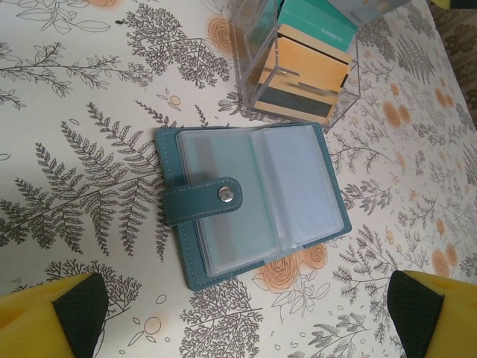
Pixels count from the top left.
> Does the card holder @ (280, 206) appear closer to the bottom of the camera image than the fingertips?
No.
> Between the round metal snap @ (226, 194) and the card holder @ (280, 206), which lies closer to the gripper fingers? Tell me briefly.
The round metal snap.
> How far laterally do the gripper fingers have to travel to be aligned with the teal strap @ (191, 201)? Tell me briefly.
Maybe 3.1 cm left.
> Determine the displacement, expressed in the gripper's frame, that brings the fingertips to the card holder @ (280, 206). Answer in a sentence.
You'd move 2.7 cm right, 4.2 cm down and 11.8 cm forward.
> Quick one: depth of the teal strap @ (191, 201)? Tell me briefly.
16.9 cm from the camera.
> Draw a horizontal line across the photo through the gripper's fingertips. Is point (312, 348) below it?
Yes.
